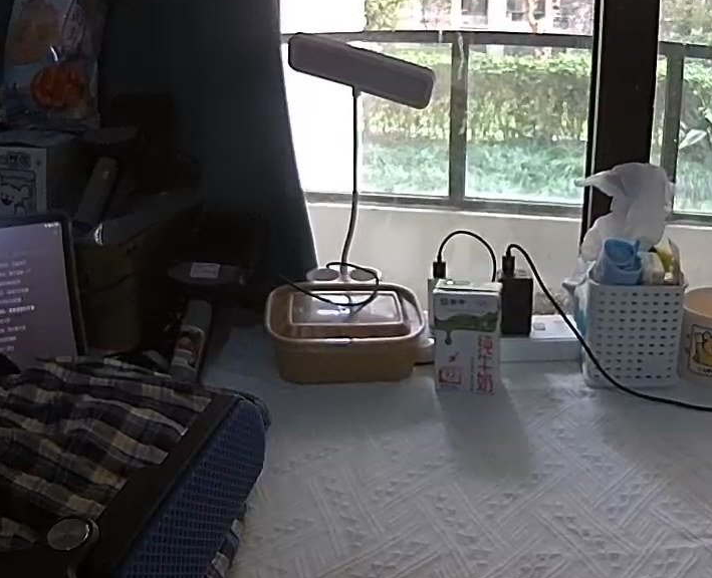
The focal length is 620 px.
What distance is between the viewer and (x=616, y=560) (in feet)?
1.264

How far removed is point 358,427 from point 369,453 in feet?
0.134

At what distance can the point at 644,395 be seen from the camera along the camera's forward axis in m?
0.574

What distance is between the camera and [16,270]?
24.04 inches

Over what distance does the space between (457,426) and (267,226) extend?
1.078 ft

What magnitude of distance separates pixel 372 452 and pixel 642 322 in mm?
291

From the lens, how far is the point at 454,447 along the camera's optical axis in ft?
1.773

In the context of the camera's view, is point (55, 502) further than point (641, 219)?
No

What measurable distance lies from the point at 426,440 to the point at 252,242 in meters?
0.307

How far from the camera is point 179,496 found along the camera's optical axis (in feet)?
0.313

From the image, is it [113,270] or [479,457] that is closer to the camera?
[479,457]

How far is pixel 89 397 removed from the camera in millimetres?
514

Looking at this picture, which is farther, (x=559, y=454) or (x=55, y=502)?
(x=559, y=454)

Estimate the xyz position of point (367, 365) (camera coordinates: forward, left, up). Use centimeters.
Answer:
(64.1, -1.0, -7.9)

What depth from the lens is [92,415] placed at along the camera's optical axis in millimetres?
480

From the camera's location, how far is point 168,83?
77.1cm

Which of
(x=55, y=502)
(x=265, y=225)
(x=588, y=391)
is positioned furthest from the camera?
(x=265, y=225)

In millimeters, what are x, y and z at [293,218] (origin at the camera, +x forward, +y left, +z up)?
(725, 74, 81)

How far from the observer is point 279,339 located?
62.2 cm

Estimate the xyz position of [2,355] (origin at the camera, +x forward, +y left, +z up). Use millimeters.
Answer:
(583, 384, -78)

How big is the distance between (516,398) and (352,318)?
188mm

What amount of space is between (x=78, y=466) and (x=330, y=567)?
0.201 metres

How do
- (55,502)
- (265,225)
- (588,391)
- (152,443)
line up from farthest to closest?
(265,225) > (588,391) > (152,443) > (55,502)
